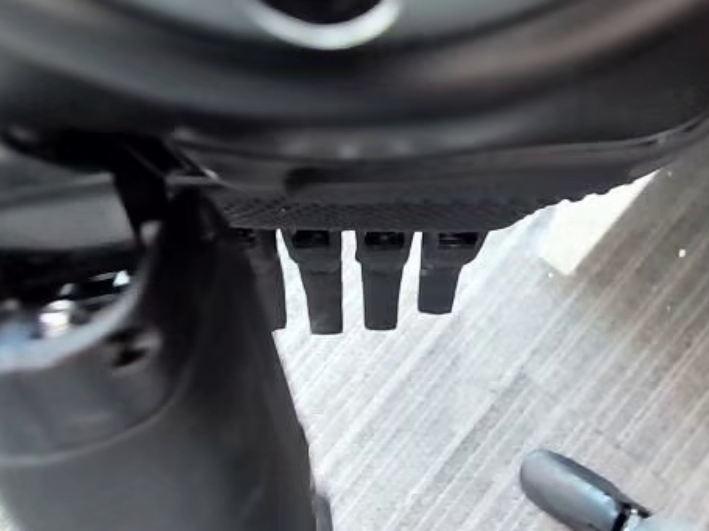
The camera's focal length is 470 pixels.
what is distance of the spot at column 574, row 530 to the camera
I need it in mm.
Roughly 490 millimeters.

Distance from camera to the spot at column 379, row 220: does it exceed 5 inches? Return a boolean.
False

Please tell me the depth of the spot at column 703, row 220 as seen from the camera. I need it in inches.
Roughly 21.2 inches.

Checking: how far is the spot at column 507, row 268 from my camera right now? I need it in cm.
Roughly 55.5 centimeters.

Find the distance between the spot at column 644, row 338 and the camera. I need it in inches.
Roughly 20.6 inches.

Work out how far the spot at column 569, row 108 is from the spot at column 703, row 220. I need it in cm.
Roughly 61.4 centimeters.

